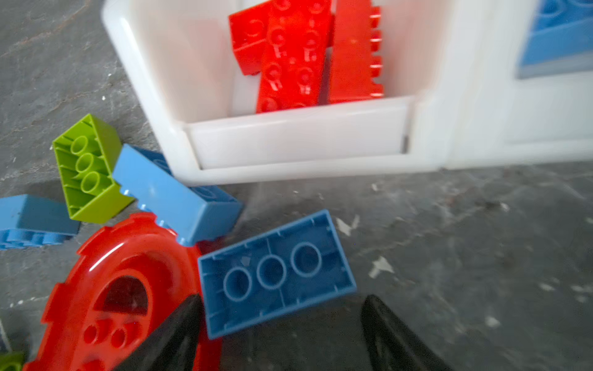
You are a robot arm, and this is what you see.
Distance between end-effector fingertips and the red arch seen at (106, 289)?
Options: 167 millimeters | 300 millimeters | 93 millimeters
93 millimeters

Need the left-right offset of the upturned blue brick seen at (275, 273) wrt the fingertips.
left by 3 millimeters

